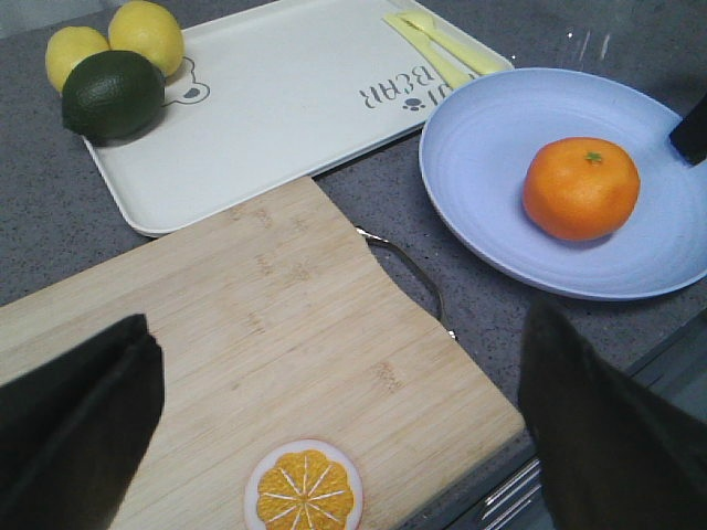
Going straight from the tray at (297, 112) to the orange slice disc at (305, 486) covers 33.1 centimeters.
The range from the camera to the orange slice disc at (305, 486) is 27.1 centimeters.
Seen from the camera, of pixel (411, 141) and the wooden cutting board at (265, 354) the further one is pixel (411, 141).
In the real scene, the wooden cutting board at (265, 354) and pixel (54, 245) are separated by 19.5 centimeters, point to point.
